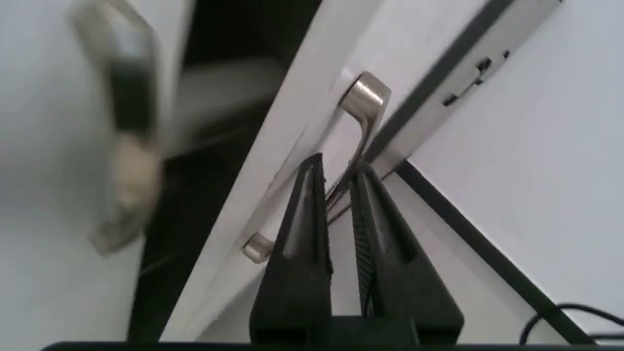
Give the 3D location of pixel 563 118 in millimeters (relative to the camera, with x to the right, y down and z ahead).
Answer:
(763, -181, 930)

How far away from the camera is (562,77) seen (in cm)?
89.0

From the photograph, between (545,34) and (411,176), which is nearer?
(545,34)

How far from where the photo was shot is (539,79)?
0.919 m

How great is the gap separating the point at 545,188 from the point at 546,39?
0.472 m

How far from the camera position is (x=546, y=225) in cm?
90.1

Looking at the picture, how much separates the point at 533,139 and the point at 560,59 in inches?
9.58

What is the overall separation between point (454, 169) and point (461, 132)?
0.488 ft

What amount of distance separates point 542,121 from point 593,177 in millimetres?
226

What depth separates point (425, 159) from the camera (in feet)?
4.007

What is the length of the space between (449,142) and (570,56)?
41.2 centimetres

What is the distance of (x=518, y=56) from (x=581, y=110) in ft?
0.785

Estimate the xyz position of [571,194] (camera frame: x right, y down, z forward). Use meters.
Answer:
(0.838, 0.049, 0.987)

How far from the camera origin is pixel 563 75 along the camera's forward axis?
88.6 centimetres

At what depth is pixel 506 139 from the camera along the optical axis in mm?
1040

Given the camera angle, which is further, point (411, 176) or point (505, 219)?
point (411, 176)

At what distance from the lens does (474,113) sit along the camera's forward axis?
1.058 m

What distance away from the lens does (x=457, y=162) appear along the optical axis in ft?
3.812

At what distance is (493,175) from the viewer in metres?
1.115

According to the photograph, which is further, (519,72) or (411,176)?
(411,176)

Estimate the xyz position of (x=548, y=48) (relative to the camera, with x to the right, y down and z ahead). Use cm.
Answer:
(67.9, -36.9, 87.8)
